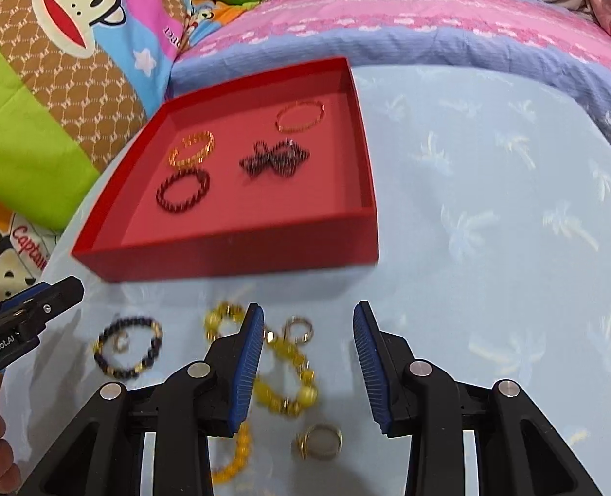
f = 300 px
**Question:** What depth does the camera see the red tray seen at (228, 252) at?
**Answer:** 17.8 cm

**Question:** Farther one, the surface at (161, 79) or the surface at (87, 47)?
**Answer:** The surface at (161, 79)

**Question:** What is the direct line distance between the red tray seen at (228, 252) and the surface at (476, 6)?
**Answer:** 77.8 cm

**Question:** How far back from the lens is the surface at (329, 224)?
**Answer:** 15.4 cm

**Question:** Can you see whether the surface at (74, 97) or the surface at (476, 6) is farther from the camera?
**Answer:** The surface at (476, 6)

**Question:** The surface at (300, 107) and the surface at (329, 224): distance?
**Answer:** 22.5 cm

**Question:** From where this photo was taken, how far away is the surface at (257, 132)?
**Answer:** 30.9 cm

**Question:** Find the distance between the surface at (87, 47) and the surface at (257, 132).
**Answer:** 35.1 cm

